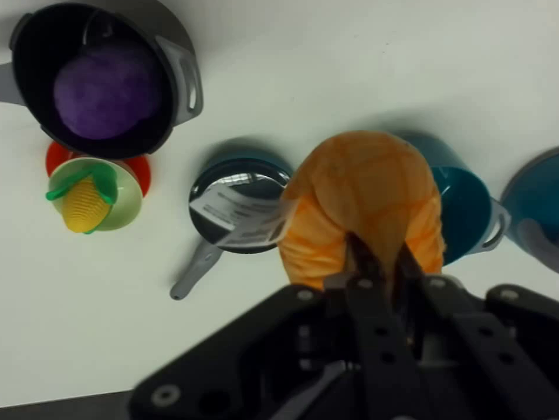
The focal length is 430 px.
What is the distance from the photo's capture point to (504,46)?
0.37 metres

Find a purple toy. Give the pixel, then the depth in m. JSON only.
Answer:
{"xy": [107, 91], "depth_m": 0.314}

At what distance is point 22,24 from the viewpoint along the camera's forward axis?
28.0 centimetres

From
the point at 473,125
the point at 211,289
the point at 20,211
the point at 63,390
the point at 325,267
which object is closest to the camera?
the point at 325,267

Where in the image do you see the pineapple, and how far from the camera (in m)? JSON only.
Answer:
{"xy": [361, 185], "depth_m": 0.168}

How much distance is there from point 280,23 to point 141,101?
134 mm

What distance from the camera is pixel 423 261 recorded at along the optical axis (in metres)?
0.16

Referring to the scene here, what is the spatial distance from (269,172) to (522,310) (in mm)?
306

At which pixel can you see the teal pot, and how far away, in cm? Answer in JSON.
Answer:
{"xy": [464, 213], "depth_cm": 40.6}

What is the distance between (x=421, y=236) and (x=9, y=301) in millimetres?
526

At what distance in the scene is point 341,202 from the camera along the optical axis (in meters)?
0.17

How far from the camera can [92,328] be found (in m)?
0.55

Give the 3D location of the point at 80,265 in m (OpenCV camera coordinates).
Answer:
(-0.223, 0.062, 0.493)

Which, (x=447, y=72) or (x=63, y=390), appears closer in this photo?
(x=447, y=72)

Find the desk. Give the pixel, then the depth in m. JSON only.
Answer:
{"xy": [341, 62], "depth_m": 0.380}

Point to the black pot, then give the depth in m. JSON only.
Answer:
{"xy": [38, 53], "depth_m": 0.310}

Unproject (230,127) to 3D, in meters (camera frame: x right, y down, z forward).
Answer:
(-0.046, -0.078, 0.410)

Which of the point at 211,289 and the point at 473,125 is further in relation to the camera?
the point at 211,289

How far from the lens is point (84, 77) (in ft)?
1.02

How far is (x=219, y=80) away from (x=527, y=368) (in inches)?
13.83

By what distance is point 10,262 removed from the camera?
0.49m

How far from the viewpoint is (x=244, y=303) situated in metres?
0.53
